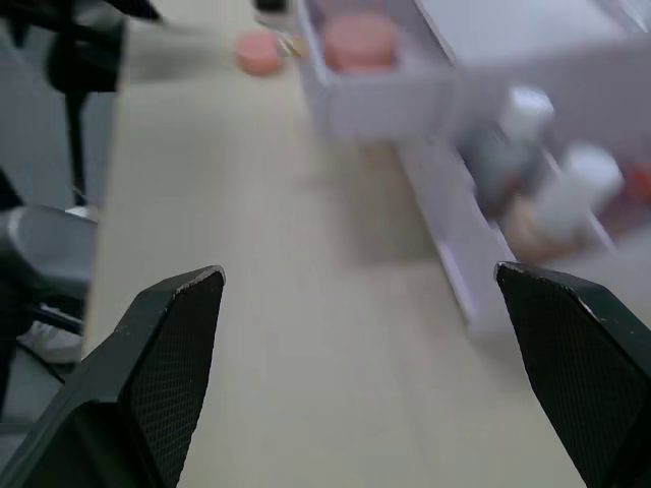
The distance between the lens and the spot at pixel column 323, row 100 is 23 cm.
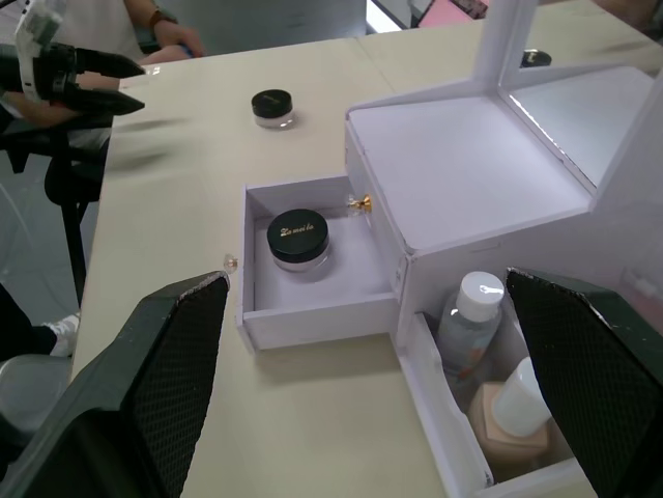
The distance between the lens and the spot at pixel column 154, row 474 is 6 cm.
